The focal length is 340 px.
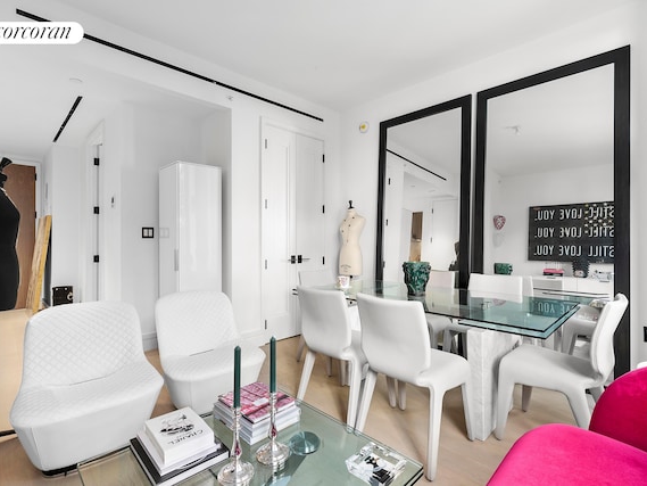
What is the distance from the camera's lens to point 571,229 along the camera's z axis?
275cm

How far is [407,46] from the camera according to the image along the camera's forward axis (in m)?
3.03

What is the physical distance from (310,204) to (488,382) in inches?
115

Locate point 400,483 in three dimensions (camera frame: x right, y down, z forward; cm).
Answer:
(24, 75, 106)

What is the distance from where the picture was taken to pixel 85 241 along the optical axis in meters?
4.49

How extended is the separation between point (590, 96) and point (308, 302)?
2692 millimetres

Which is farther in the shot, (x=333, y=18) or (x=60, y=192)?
(x=60, y=192)

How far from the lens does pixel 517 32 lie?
2.82 m

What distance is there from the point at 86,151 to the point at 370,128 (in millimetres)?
3848

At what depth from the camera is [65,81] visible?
304 centimetres

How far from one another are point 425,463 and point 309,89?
366 cm

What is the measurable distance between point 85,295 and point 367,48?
4.52 meters

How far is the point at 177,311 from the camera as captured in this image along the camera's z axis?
2.14 m

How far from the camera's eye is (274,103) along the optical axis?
385 cm

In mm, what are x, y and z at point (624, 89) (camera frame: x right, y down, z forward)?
(2185, -1113, 2468)

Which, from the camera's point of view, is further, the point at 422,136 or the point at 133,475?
the point at 422,136

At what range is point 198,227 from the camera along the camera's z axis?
132 inches

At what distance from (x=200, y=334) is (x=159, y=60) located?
2379mm

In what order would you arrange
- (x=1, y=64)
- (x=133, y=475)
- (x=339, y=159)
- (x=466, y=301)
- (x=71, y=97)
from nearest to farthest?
1. (x=133, y=475)
2. (x=466, y=301)
3. (x=1, y=64)
4. (x=71, y=97)
5. (x=339, y=159)

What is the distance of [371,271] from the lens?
4.24 metres

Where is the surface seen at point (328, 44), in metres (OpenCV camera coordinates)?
(0.04, -1.75, 3.01)

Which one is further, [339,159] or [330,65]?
[339,159]

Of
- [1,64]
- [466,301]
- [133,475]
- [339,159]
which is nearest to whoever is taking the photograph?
[133,475]
